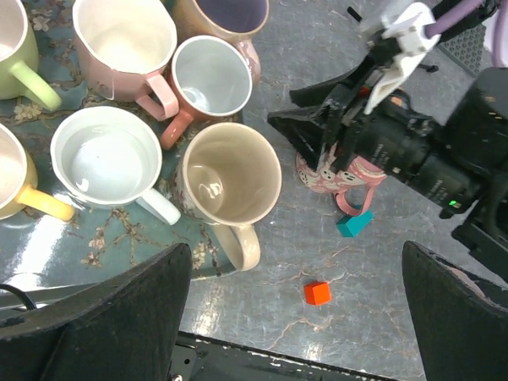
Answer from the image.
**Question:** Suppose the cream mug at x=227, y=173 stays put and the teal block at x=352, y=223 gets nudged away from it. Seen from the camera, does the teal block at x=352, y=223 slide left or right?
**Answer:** Right

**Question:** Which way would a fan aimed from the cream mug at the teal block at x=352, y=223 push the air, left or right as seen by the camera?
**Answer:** Right

